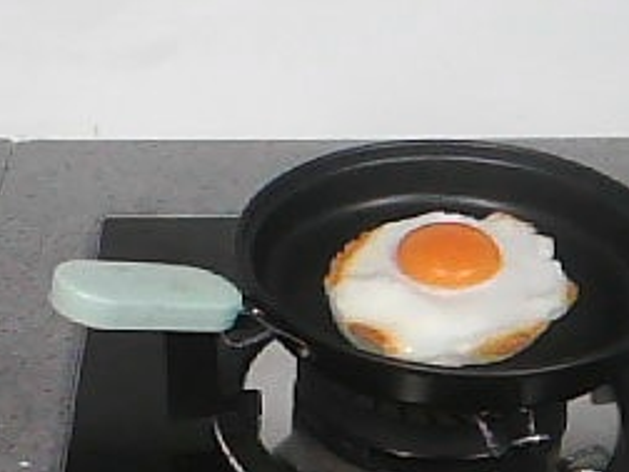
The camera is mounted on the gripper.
- measured depth of the fried egg at (438,288): 452 millimeters
- the pale green handle at (138,295) maximum length: 63 millimeters
